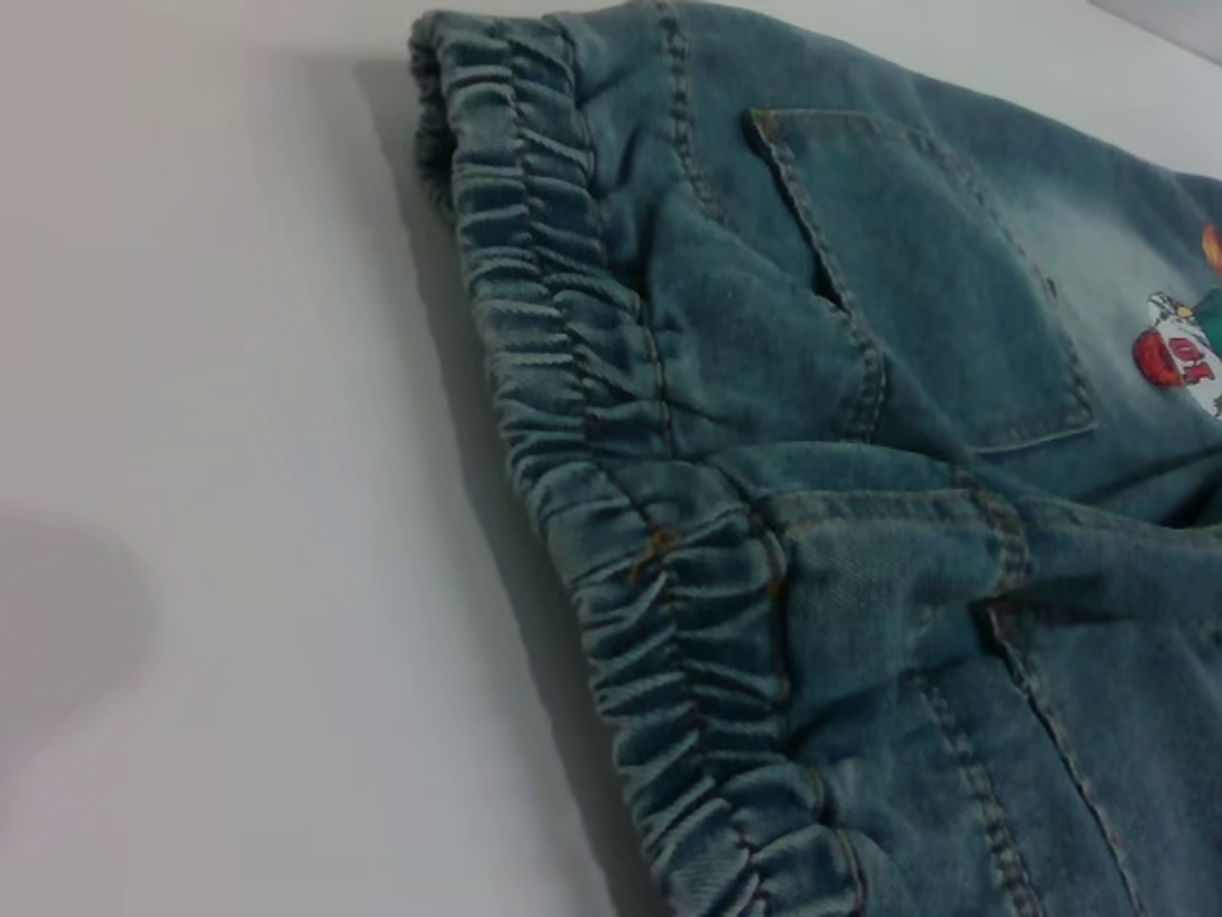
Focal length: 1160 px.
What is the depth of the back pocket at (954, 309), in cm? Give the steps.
Real span ≈ 13.2 cm
Edges: (818, 111), (1045, 440)
Apparent span = √((1045 - 818)² + (440 - 111)²) = 400 px
Depth = focal length · real span / apparent span = 1160 · 13.2 / 400 = 38.3 cm
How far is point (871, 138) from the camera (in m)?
0.382
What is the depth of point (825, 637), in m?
0.259
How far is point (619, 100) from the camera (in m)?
0.311
